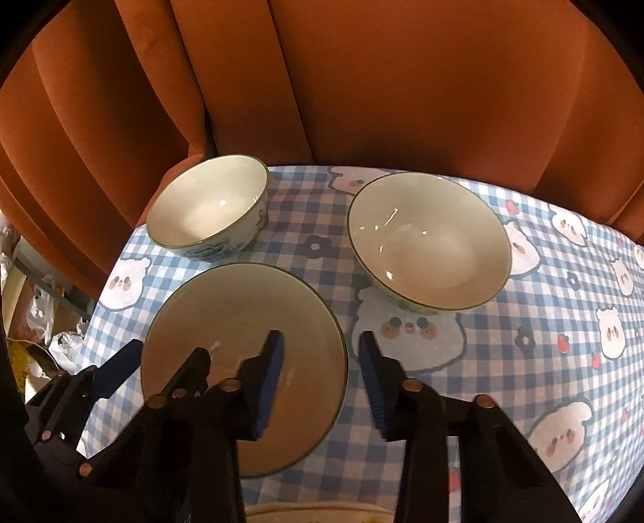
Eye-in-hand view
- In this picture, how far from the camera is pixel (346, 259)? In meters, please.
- 0.233 meters, roughly.
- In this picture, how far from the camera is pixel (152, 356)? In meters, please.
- 0.126 meters, roughly.
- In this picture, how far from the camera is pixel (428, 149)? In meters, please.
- 0.262 meters, roughly.
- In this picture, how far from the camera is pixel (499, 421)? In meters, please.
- 0.053 meters, roughly.
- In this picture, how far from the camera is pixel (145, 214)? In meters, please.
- 0.294 meters, roughly.
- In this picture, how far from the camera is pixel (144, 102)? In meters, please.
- 0.237 meters, roughly.
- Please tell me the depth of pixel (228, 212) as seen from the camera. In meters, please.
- 0.255 meters from the camera.
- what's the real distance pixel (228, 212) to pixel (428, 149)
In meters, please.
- 0.255 meters
